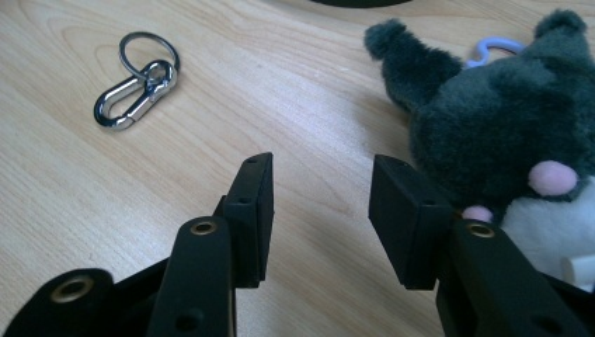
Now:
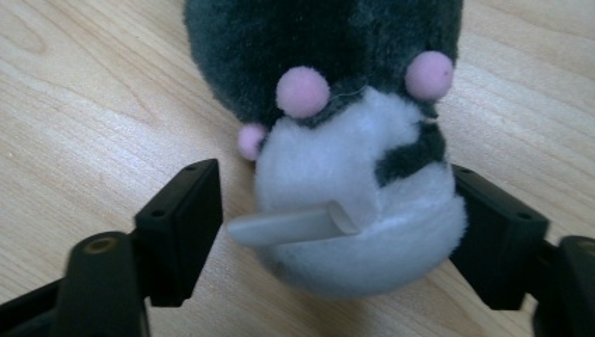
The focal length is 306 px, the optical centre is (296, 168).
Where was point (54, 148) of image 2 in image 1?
hidden
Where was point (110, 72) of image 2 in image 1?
[312, 172]
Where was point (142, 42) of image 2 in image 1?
[338, 151]
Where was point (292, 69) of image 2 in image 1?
[544, 162]
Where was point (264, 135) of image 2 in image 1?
[496, 212]
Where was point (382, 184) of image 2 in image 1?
out of view
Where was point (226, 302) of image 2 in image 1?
out of view
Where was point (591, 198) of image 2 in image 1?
out of view
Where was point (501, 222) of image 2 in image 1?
on the gripper
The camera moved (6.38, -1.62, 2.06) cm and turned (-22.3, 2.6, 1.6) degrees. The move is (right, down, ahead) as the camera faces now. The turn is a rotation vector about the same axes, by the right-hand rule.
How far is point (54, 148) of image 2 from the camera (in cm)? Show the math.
In image 1: hidden, so can't triangulate
Depth by eye ≈ 11.2 cm
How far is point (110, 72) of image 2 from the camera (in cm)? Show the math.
In image 1: (312, 172)
Lens distortion: small
Corrected for the turn = (312, 172) rotated by (22.3, -2.6, -1.6) degrees = (297, 47)
Shift in x = 297 - 110 = 187 px
Pixels from centre = 297 - 296 = 1 px
Depth = (focal length * move right - pixels from centre * move ahead) / shift = (306 * 6.38 - 1 * 2.06) / 187 = (1952.28 - 2.06) / 187 = 1950.22 / 187 = 10.4 cm
